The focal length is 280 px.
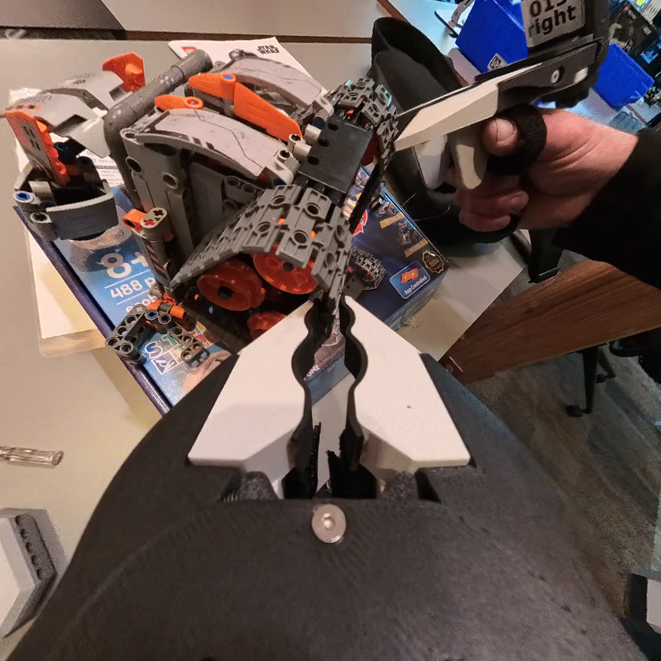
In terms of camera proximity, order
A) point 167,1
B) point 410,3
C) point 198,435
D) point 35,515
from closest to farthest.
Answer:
point 198,435
point 35,515
point 167,1
point 410,3

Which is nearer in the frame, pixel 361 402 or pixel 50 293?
pixel 361 402

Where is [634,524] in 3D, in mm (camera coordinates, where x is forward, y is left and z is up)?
(1347, -1464, -937)

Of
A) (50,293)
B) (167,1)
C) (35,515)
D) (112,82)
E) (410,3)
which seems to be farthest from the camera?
(410,3)

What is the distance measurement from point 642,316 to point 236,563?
0.91 m

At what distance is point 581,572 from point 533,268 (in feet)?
1.81

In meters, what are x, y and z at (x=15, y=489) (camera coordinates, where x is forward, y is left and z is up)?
(0.183, 0.206, -0.104)

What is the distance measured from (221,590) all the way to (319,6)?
92.7 centimetres

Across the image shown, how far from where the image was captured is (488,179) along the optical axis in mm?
224

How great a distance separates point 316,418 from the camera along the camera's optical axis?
267 millimetres

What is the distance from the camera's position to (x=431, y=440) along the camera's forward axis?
2.65 inches

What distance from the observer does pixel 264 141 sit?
0.12 metres

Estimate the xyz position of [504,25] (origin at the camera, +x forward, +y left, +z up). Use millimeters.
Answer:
(669, -417, 732)

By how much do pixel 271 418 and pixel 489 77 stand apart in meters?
0.28

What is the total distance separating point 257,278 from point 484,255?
1.481 feet

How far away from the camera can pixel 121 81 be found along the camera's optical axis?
0.510 ft

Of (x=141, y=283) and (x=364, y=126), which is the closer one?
(x=364, y=126)

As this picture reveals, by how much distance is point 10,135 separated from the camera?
268 millimetres

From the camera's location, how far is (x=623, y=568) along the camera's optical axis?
4.024 ft

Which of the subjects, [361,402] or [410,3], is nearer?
[361,402]

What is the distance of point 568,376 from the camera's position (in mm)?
1607

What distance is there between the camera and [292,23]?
0.53 metres

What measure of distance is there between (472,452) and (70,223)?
226 mm
